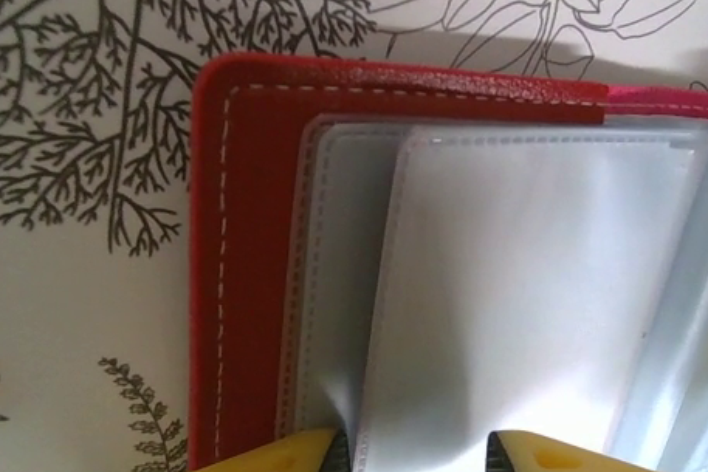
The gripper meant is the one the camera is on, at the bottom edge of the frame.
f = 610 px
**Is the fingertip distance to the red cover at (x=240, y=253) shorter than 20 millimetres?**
no

